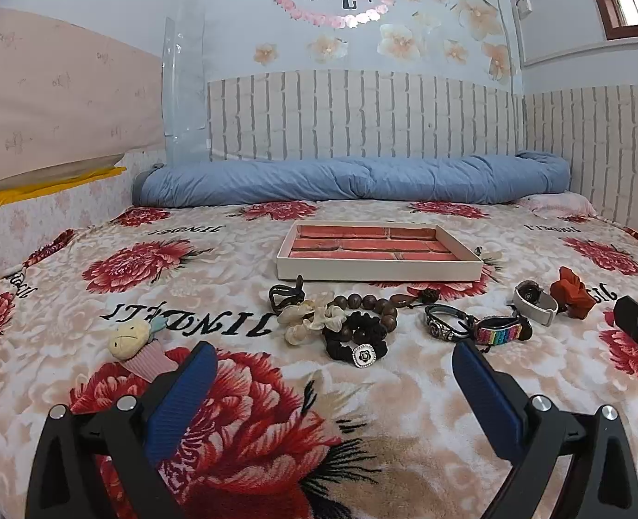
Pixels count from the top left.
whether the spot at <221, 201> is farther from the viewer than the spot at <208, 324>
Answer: yes
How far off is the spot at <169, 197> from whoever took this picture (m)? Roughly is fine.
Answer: 1.04 m
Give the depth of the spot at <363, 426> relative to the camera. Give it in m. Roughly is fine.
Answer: 0.19 m
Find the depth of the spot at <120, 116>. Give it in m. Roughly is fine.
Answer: 0.87 m
